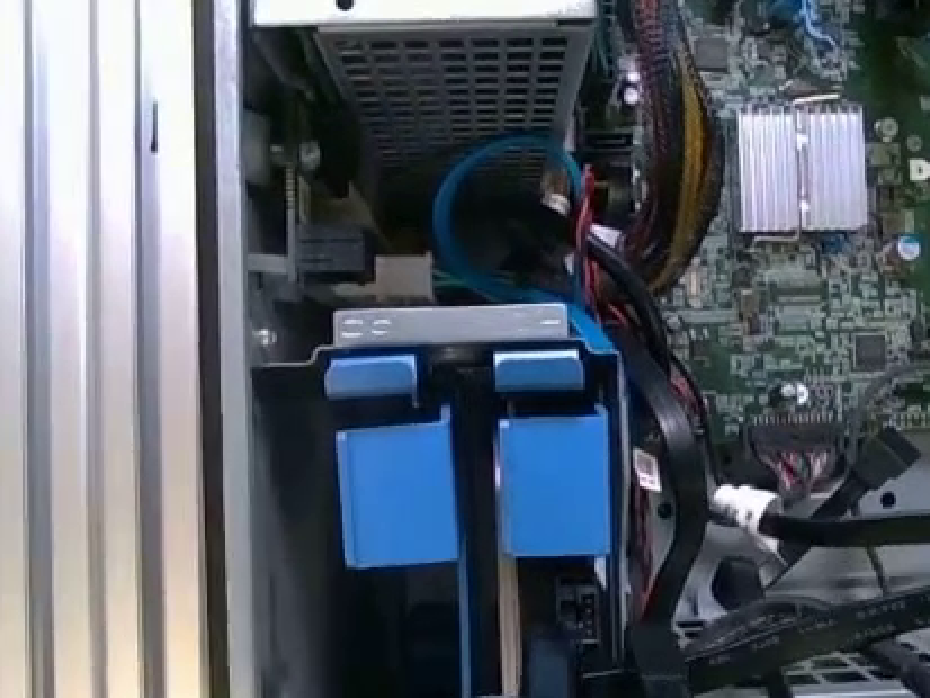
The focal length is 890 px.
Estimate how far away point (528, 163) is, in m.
0.230
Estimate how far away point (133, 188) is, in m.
0.321
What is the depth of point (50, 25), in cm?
32.2
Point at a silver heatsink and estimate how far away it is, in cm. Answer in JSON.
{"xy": [800, 181], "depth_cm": 30.0}
